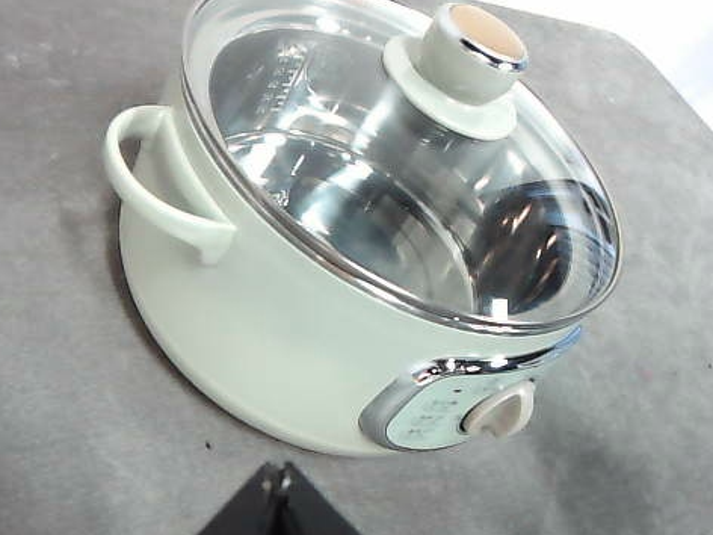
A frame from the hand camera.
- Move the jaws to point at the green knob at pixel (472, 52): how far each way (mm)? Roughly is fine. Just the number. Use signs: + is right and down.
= [81, -86]
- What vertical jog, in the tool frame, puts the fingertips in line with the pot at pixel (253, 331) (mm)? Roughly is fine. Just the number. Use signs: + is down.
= 28
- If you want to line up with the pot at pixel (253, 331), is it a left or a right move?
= left
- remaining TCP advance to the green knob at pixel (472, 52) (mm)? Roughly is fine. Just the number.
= 196
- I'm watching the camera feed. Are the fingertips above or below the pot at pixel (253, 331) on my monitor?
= below
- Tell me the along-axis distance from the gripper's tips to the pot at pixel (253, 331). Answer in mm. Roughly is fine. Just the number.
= 171
